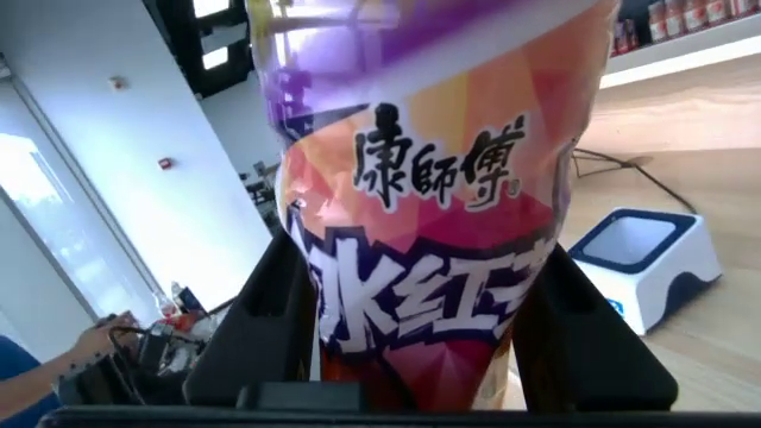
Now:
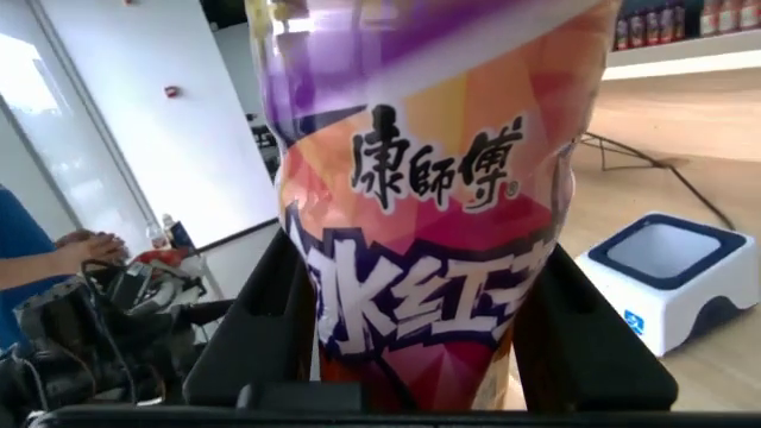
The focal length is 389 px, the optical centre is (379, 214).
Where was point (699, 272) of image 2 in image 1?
[661, 254]
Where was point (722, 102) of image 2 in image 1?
[668, 102]
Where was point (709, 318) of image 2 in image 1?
[679, 293]
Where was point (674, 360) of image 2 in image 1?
[657, 337]
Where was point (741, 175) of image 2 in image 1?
[698, 163]
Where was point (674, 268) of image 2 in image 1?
[640, 253]
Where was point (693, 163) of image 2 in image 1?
[656, 159]
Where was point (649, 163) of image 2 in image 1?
[618, 165]
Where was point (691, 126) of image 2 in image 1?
[647, 126]
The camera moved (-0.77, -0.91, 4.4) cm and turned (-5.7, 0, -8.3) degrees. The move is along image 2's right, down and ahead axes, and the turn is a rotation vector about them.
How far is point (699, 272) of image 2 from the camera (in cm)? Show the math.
In image 1: (661, 254)
Lens distortion: small
With the camera's turn undone = (661, 254) rotated by (5.7, 0, 8.3) degrees = (652, 255)
Shift in x = 652 - 699 = -47 px
Pixels from centre = 652 - 379 = 273 px
Depth = (focal length * move right - pixels from centre * move ahead) / shift = (389 * (-0.77) - 273 * 4.4) / (-47) = (-299.53 - 1201.2) / (-47) = -1500.73 / (-47) = 31.9 cm
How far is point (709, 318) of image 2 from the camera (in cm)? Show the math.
In image 1: (679, 293)
Lens distortion: small
With the camera's turn undone = (679, 293) rotated by (5.7, 0, 8.3) degrees = (661, 295)
Shift in x = 661 - 709 = -48 px
Pixels from centre = 661 - 379 = 282 px
Depth = (focal length * move right - pixels from centre * move ahead) / shift = (389 * (-0.77) - 282 * 4.4) / (-48) = (-299.53 - 1240.8) / (-48) = -1540.33 / (-48) = 32.1 cm
